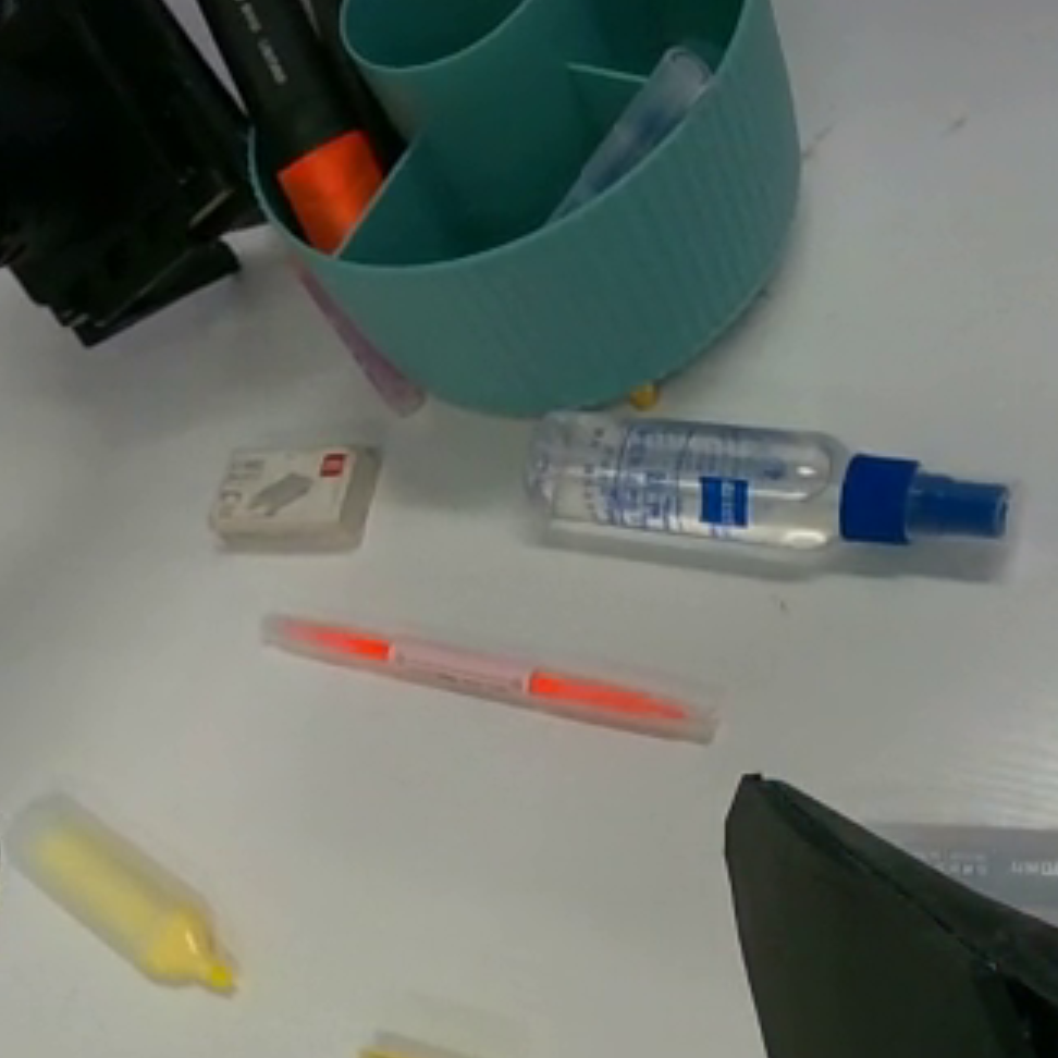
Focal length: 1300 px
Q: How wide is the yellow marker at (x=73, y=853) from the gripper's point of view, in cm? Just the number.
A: 2.6
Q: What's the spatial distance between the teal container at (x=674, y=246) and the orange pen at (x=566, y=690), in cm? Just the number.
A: 12.2
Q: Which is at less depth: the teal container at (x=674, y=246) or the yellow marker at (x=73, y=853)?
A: teal container
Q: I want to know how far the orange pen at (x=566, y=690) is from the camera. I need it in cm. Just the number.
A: 36.5
